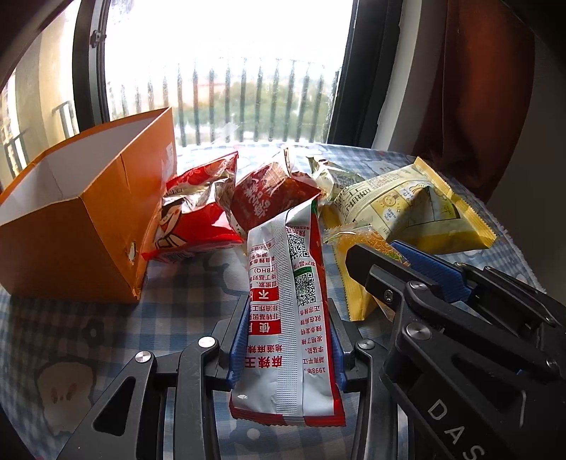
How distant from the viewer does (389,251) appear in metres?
0.115

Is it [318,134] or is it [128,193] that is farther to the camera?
[318,134]

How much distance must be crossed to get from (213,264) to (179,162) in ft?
0.829

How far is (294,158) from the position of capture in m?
0.377

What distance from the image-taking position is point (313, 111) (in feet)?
1.875

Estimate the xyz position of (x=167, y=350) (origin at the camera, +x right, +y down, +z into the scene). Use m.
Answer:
(-0.091, 0.080, 0.137)

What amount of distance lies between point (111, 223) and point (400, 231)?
0.695 ft

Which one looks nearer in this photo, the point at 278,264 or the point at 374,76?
the point at 278,264

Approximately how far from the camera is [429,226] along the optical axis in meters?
0.155

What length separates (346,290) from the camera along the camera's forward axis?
184 mm

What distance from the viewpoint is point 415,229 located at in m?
0.161

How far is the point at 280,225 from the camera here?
13.0 centimetres

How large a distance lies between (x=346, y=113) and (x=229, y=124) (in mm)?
348

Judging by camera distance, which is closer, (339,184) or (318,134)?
(339,184)

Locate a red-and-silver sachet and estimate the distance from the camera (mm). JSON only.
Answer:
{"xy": [287, 318], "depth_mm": 101}

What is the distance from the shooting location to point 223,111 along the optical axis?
518mm

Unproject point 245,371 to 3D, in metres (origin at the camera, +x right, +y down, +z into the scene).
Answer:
(-0.019, 0.058, 0.089)

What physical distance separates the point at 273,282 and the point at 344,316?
9.4 centimetres
